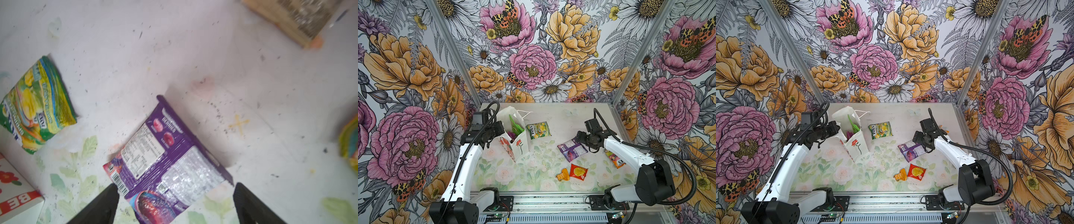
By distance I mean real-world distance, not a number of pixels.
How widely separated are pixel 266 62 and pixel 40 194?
48.0cm

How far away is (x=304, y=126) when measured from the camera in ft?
0.486

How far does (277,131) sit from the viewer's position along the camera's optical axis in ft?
0.510

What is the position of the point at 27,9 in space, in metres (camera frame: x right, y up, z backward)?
(-0.293, 0.204, -0.251)

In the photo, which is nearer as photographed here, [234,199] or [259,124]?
[234,199]

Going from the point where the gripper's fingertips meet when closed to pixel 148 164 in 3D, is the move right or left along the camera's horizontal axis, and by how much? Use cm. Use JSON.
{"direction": "left", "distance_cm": 3.7}

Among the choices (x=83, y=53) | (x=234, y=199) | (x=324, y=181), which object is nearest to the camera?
(x=234, y=199)

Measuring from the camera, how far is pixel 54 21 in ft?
0.772

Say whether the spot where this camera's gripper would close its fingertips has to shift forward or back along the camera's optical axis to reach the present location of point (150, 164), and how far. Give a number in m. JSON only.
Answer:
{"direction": "forward", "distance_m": 0.080}

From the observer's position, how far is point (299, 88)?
14.7 cm

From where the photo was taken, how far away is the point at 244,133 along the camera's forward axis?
16.5cm

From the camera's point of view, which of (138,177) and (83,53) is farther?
(83,53)

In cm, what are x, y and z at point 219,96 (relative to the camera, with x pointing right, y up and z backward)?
(6.0, 2.8, -17.0)

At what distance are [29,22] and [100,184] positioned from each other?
1.085ft

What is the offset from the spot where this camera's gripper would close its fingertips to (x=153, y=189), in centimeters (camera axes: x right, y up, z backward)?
(-3.0, -4.2, -8.0)

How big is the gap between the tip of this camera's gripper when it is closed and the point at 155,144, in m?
0.085

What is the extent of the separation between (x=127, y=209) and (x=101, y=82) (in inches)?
8.34

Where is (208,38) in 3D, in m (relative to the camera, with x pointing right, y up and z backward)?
(0.044, 0.100, -0.169)

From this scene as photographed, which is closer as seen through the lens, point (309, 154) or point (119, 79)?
point (309, 154)

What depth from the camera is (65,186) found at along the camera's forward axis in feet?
0.835

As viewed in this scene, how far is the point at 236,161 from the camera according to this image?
170 millimetres

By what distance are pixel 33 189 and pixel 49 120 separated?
18.3 centimetres

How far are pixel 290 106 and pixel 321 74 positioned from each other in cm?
4.3

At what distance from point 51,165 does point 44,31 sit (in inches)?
9.85

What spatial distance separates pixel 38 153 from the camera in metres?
0.269

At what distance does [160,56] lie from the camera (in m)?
0.187

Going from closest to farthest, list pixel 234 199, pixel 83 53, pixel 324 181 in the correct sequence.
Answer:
pixel 234 199 → pixel 324 181 → pixel 83 53
